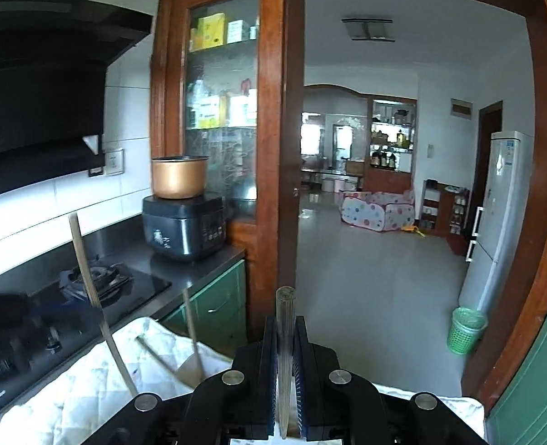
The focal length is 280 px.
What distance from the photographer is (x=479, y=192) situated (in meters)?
3.201

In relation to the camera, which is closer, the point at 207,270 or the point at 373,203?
the point at 207,270

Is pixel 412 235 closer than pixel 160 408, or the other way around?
pixel 160 408

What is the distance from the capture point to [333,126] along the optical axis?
4.776 meters

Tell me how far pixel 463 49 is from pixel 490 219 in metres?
2.658

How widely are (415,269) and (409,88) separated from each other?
2964mm

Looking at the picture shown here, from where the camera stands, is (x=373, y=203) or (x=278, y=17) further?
(x=373, y=203)

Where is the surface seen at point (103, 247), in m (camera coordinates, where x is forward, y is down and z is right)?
(1.025, 0.086, -0.717)

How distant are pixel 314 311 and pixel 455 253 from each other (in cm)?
233.3

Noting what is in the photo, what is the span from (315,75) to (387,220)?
110.24 inches

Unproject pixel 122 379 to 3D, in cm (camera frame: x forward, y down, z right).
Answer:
(42.6, 29.6, -30.1)

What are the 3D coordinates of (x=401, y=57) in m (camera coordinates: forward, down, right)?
(3.344, -2.522, 1.857)

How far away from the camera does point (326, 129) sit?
15.882 ft

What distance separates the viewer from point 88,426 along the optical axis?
0.996ft

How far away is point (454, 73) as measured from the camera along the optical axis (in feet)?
10.248

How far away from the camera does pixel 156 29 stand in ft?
3.432

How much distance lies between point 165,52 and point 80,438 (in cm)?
142.0

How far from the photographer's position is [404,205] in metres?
3.735

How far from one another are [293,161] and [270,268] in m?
0.458

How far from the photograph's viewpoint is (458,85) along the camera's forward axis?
10.323 feet

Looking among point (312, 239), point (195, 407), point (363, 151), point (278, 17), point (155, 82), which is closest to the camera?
point (195, 407)

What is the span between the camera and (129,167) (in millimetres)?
1140

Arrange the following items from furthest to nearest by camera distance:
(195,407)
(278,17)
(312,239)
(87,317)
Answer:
(312,239) > (278,17) > (87,317) > (195,407)
